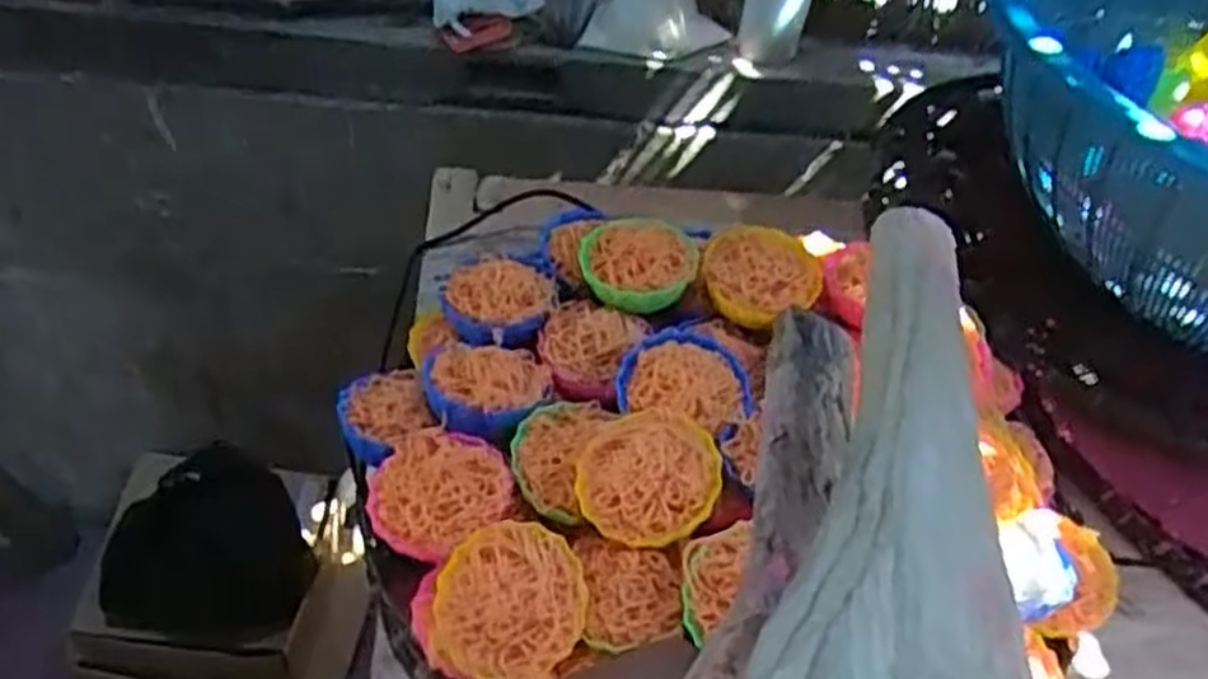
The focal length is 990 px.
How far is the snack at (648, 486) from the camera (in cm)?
42.1
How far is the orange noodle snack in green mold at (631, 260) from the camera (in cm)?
51.5
